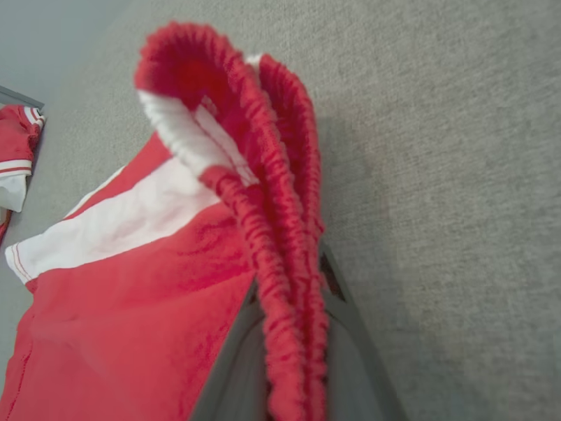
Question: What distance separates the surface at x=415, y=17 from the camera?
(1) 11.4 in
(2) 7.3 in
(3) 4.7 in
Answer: 3

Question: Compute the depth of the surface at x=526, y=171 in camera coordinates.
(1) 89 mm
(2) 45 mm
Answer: 1

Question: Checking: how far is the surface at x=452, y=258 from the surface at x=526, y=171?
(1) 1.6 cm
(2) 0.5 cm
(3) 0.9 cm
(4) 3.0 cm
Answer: 4

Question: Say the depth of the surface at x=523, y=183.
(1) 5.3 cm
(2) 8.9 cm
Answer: 2

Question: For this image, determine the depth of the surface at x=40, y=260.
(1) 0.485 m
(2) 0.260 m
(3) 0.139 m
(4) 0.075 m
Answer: 2

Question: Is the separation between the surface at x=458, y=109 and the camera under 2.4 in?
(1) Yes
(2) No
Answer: 2

